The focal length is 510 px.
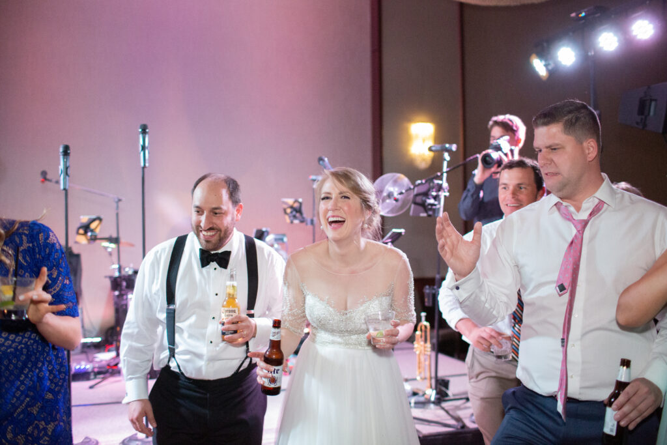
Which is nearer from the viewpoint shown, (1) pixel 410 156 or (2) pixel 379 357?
(2) pixel 379 357

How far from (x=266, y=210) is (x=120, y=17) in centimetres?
337

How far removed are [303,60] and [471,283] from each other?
644 cm

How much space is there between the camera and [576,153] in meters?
2.20

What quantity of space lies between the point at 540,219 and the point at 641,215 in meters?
0.39

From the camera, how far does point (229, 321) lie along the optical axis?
2271 mm

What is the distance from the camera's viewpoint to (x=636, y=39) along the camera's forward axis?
16.7 feet

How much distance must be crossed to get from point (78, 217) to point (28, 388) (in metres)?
5.78

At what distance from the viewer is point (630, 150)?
17.5 ft

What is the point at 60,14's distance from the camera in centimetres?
699

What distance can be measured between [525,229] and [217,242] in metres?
1.51

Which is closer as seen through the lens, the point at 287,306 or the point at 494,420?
the point at 287,306

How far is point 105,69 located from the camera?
715cm

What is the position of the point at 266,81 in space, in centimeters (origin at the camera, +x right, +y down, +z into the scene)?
(-101, -211, 771)

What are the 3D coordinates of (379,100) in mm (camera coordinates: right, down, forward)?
(699, -1864, 7832)

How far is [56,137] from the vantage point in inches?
275

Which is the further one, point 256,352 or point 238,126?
point 238,126

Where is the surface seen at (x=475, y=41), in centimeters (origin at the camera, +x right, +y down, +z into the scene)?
(201, -256, 729)

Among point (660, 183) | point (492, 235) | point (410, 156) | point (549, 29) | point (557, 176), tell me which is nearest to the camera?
point (557, 176)

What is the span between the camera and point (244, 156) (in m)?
7.62

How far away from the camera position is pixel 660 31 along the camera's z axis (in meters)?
5.02

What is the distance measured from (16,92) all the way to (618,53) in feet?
24.2

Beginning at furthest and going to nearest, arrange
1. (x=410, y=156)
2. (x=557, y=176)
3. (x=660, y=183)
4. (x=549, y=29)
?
1. (x=410, y=156)
2. (x=549, y=29)
3. (x=660, y=183)
4. (x=557, y=176)
